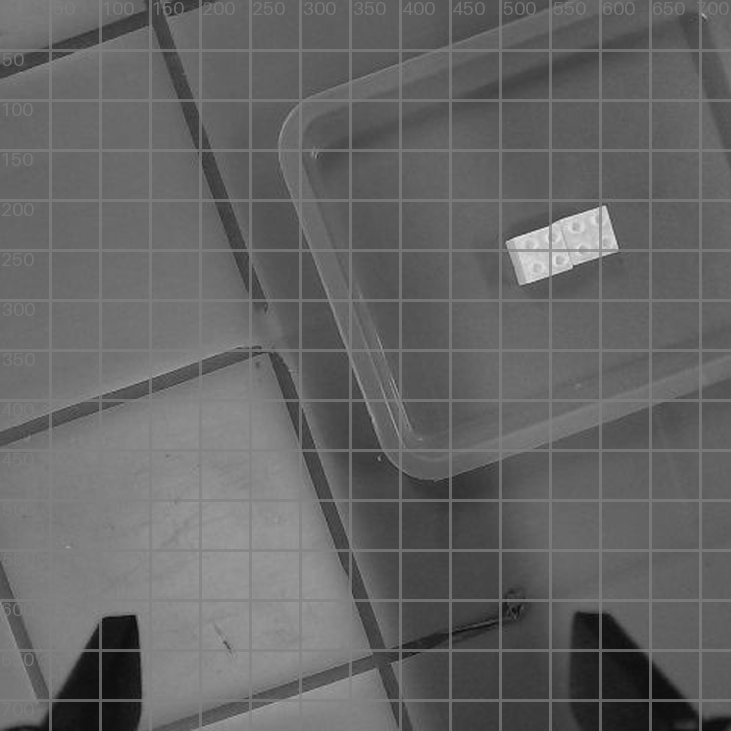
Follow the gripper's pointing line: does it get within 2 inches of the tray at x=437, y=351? No.
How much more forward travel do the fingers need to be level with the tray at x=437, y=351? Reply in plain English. Approx. 13.5 inches.
